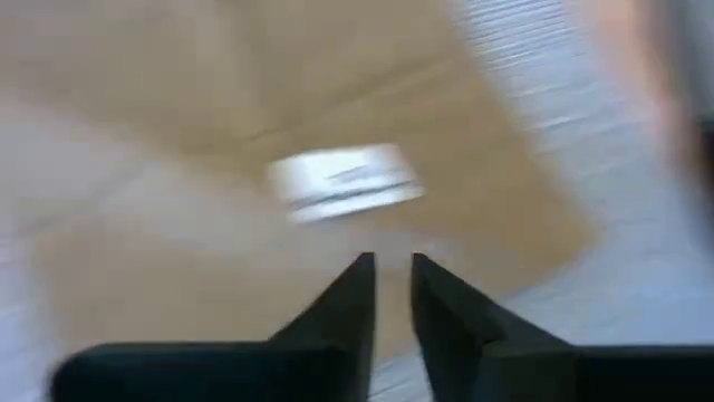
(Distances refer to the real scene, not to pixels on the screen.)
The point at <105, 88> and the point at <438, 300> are 18.1 centimeters apart.
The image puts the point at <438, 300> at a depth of 7.6 centimeters.
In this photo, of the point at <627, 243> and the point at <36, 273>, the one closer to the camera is the point at <36, 273>.
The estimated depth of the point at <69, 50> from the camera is 17.0 centimeters.
